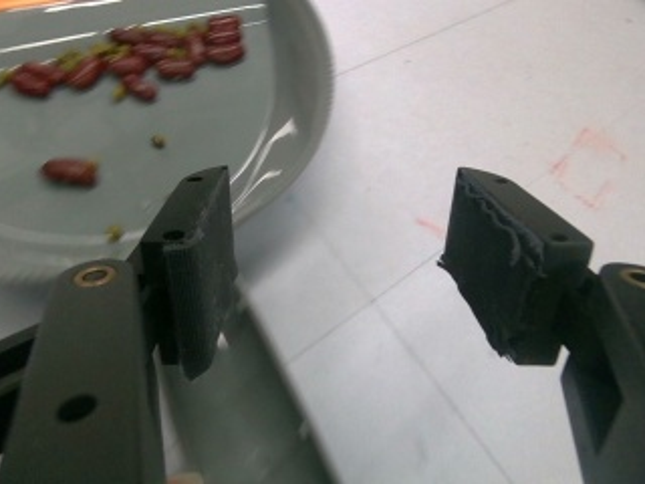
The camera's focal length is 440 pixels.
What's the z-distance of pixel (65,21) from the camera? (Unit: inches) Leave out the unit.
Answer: 7.2
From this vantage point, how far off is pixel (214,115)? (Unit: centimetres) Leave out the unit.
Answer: 17.7
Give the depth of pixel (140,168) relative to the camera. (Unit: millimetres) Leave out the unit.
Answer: 161
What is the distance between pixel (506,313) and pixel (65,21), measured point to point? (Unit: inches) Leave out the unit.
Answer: 8.0
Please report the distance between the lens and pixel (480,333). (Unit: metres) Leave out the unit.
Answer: 0.160
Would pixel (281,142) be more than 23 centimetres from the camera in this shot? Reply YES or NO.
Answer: NO
